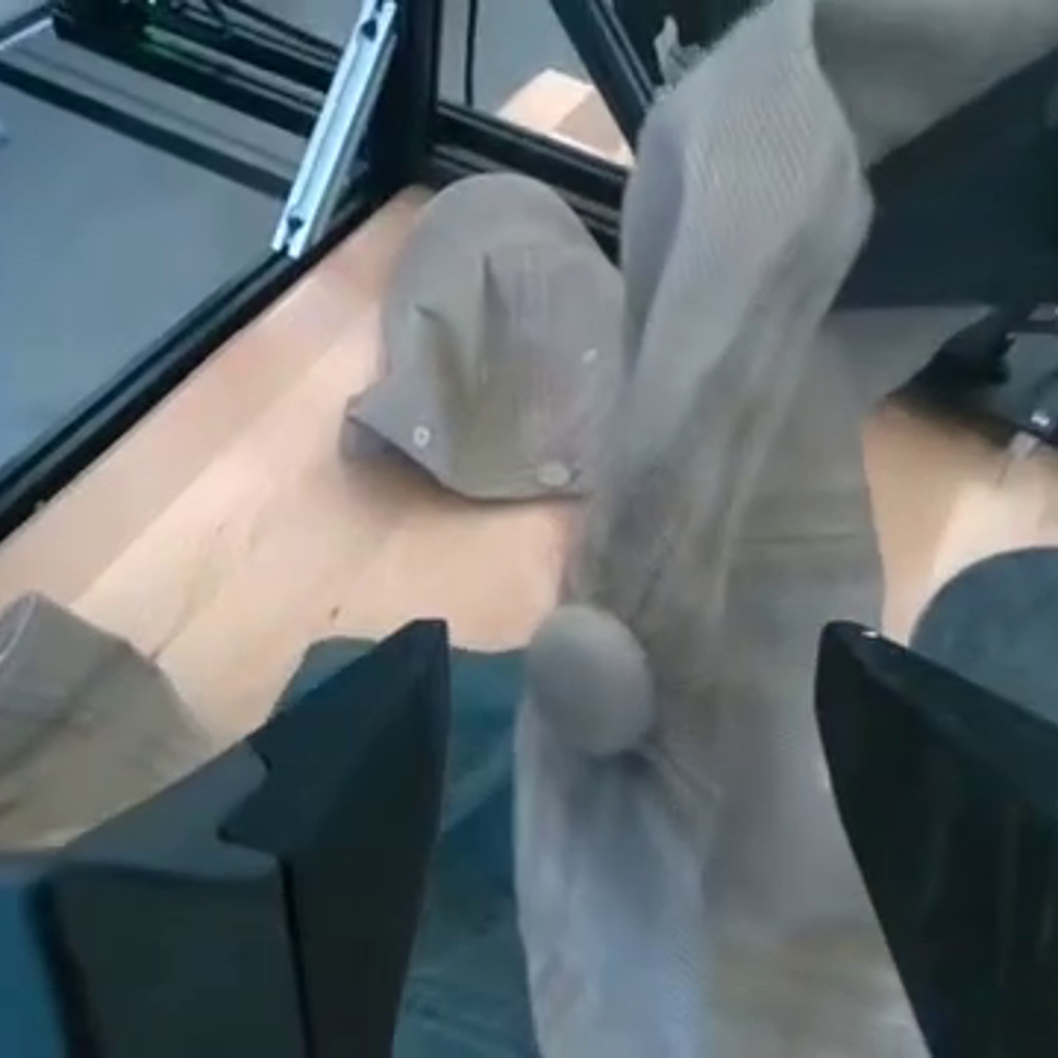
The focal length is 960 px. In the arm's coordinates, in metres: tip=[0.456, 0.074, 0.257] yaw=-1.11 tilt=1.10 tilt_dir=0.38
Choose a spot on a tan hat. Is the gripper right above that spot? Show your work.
Tan hat: at (492, 395)
Where the gripper would land: below the picture
Offset right in the picture ≈ 0.002 m
Offset up in the picture ≈ 0.309 m
Picture right, in the arm's axes = (cos(yaw), sin(yaw)) = (cos(-1.11), sin(-1.11)) = (0.445, -0.896)
Picture up, in the arm's axes = (-sin(yaw), cos(yaw)) = (0.896, 0.445)
Move = offset right × picture right + offset up × picture up = 0.002 × (0.445, -0.896) + 0.309 × (0.896, 0.445) = (0.278, 0.136) m
Goal = tip + move = (0.456, 0.074) + (0.278, 0.136) = (0.734, 0.210) m
Distance to move = √(0.278² + 0.136²) = 0.309 m
Lined up (within 0.02 m)? 0.309 ≥ 0.02, so no
